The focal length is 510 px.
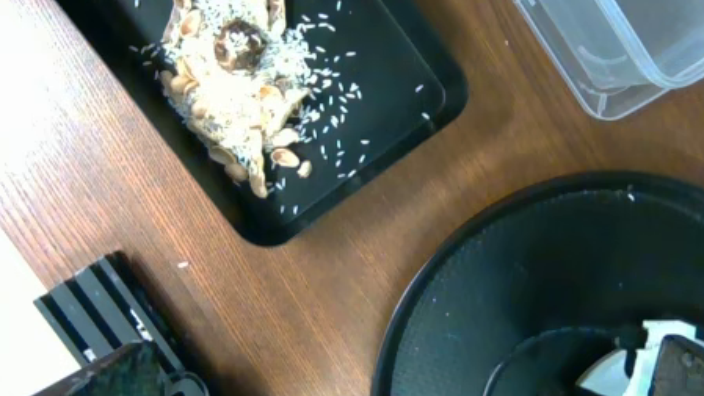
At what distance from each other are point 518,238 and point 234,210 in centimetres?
21.3

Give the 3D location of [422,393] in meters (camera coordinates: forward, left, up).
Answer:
(0.398, -0.056, -0.154)

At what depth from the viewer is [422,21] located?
1.145 feet

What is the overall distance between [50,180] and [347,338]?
0.811ft

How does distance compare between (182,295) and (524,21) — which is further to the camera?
(182,295)

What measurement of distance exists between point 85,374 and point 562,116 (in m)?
0.368

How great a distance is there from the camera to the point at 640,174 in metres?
0.366

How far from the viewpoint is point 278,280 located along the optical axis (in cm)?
39.7

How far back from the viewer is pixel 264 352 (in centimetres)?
40.2

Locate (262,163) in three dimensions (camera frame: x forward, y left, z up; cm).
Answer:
(38.4, 6.4, 2.5)

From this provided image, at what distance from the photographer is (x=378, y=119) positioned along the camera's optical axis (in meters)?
0.380

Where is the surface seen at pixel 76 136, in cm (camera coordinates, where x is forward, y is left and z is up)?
(39.4, 19.9, 4.5)

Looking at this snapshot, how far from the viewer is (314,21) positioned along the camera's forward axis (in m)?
0.376

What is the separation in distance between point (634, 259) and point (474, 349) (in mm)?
146

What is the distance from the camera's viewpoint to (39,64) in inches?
15.37

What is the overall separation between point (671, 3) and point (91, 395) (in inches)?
17.15

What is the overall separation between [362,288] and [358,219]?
5.3cm

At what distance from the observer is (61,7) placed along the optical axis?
360 millimetres

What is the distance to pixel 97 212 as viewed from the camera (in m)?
0.398
